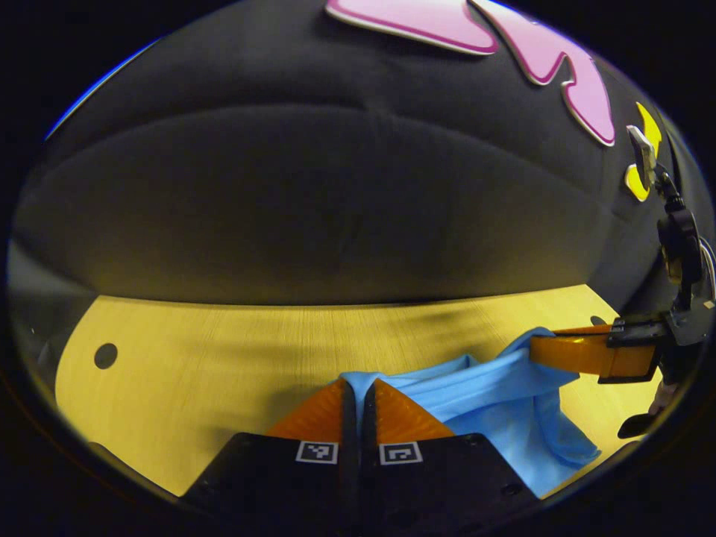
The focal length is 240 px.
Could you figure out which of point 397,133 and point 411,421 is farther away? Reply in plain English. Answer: Depth comparison of point 397,133 and point 411,421: the farther is point 397,133.
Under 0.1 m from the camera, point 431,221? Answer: no
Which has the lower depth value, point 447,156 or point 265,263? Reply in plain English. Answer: Depth-wise, of point 447,156 and point 265,263, the nearer is point 447,156.
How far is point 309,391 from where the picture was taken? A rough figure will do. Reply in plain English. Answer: Point 309,391 sits 0.19 m from the camera.
